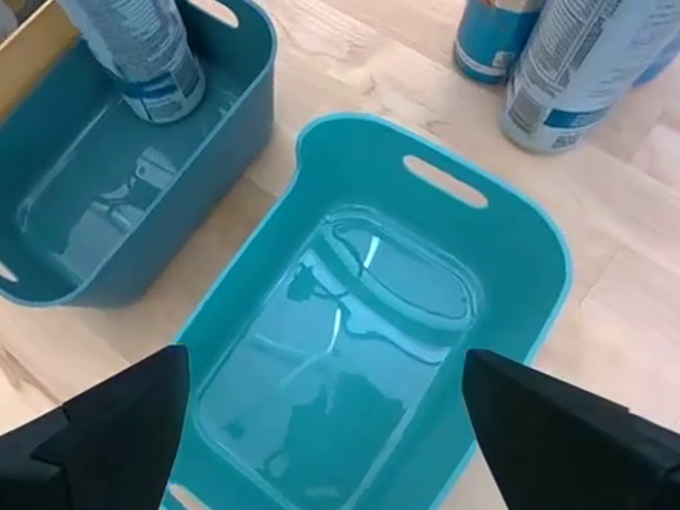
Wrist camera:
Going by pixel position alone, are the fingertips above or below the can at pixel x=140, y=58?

Below.

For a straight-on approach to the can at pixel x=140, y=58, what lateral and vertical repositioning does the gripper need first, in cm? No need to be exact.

Left: 9 centimetres, up: 7 centimetres.

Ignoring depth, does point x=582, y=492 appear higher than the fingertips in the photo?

No.

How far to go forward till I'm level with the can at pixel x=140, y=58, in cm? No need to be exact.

20 centimetres.

